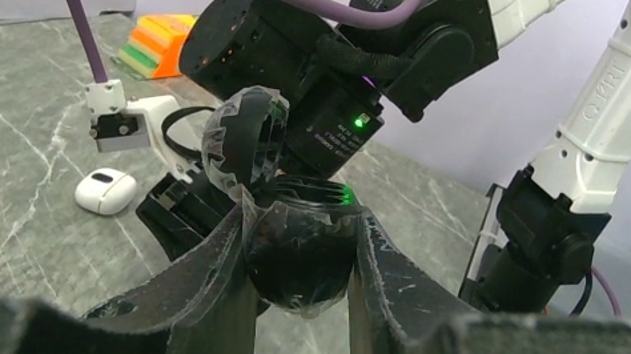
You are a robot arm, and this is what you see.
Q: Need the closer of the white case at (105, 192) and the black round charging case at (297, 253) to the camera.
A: the black round charging case
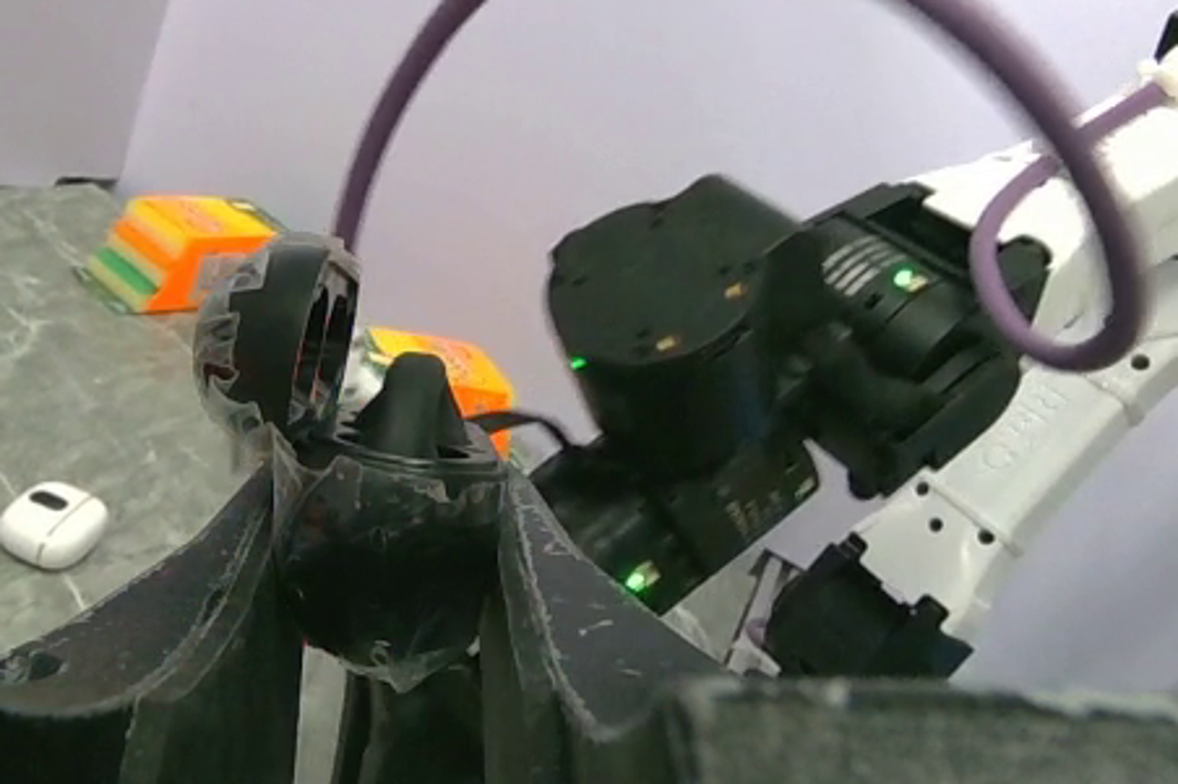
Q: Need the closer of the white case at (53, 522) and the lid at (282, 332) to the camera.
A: the lid
